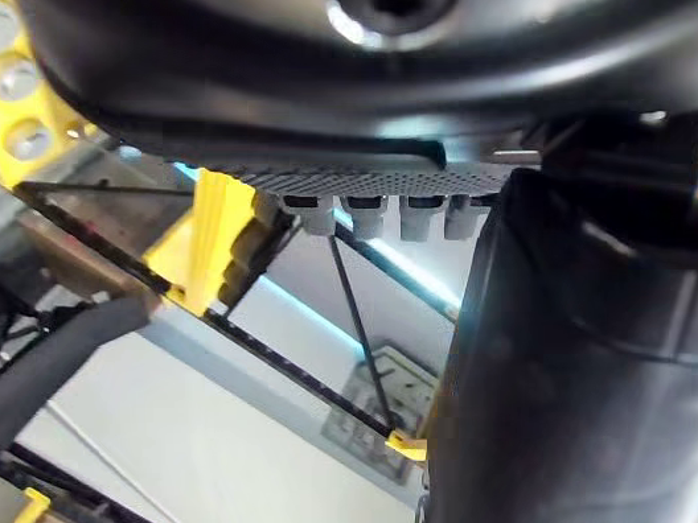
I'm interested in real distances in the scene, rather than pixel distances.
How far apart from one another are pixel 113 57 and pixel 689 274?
7.6cm

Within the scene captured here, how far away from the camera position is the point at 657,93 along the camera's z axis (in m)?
0.046

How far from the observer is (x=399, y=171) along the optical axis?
71mm

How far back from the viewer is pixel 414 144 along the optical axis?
61mm

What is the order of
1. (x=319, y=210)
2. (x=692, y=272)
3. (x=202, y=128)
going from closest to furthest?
(x=692, y=272)
(x=202, y=128)
(x=319, y=210)

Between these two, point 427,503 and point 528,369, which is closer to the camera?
point 528,369

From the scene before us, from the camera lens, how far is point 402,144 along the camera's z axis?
60mm

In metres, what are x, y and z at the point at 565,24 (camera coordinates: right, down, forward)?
(0.025, -0.028, 0.044)

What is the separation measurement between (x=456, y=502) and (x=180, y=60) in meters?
0.085

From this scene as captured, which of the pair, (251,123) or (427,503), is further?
(427,503)

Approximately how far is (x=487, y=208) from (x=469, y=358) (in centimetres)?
6.5

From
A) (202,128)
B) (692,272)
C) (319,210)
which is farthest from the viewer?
(319,210)

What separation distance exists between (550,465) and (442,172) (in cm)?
5.3

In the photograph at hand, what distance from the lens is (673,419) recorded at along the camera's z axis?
0.151 ft

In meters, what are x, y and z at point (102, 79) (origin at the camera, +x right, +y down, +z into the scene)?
(-0.033, -0.024, 0.058)

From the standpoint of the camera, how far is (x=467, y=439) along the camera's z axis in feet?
0.222

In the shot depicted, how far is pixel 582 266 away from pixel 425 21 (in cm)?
3.5

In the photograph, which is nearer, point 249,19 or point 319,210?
point 249,19

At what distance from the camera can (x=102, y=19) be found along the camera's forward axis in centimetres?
5.4

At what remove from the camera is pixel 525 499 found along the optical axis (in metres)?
0.059

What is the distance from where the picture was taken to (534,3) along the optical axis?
4.3 centimetres

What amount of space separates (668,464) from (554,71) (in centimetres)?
5.5

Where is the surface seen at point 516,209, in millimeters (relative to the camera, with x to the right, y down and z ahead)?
(25, -8, 56)
